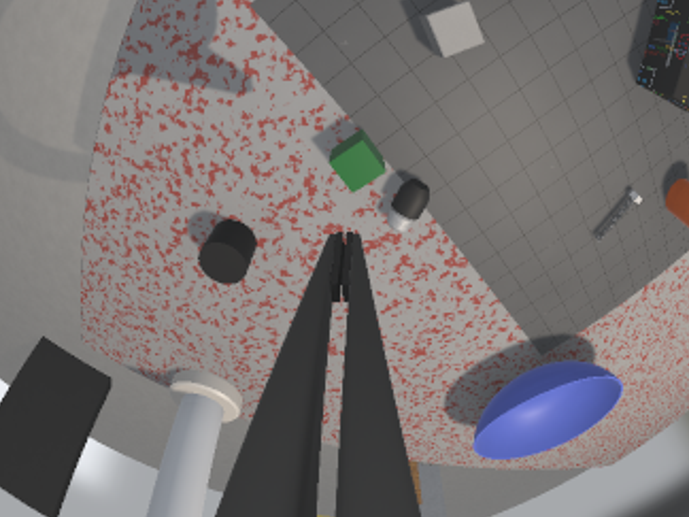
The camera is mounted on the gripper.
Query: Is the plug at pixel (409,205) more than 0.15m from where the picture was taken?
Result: yes
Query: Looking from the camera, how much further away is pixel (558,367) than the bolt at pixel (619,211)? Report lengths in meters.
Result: 0.083m
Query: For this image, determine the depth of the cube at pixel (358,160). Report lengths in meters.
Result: 0.204m
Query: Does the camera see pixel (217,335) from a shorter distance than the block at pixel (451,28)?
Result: no
